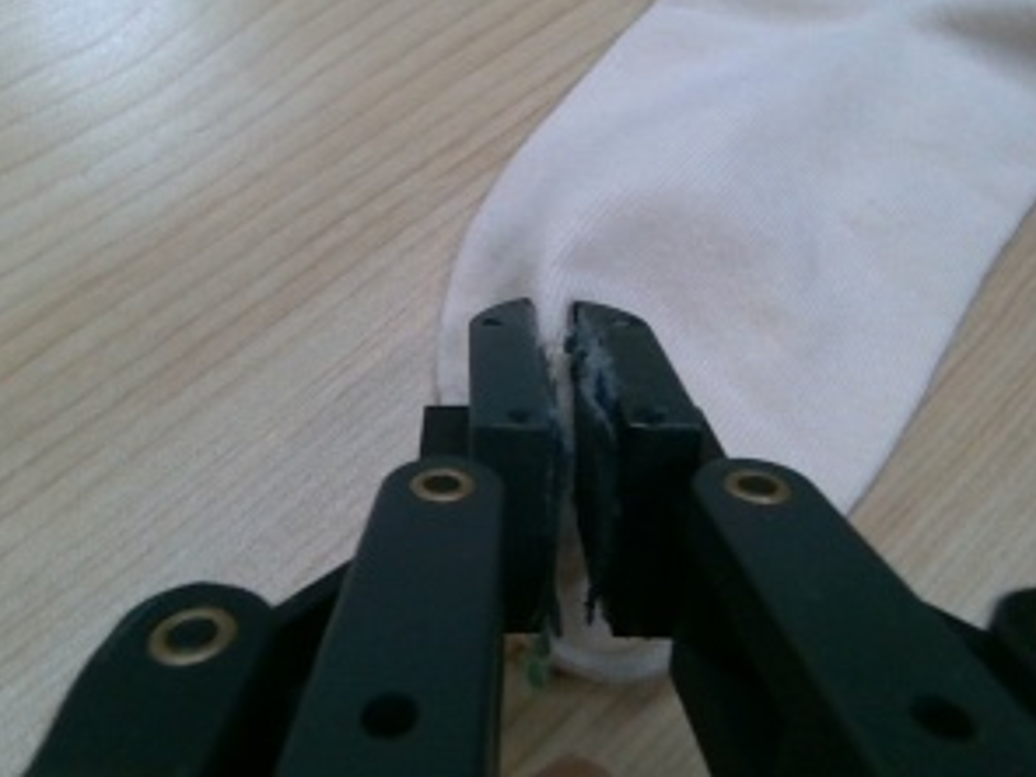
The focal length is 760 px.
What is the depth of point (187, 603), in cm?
6.1
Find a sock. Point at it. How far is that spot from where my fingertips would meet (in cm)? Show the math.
Where the fingertips would meet: pixel (541, 407), depth ≈ 11.4 cm
Sock: pixel (771, 187), depth ≈ 12.2 cm
Ahead = object depth − fingertip depth = 12.2 − 11.4 = 0.8 cm
Right of the fingertips ≈ 3.8 cm
Down from the fingertips ≈ -3.5 cm
Total distance = √(ahead² + right² + down²) = √(0.8² + 3.8² + (-3.5)²) = 5.2 cm
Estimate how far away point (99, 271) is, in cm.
12.2
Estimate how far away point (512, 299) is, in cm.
10.3
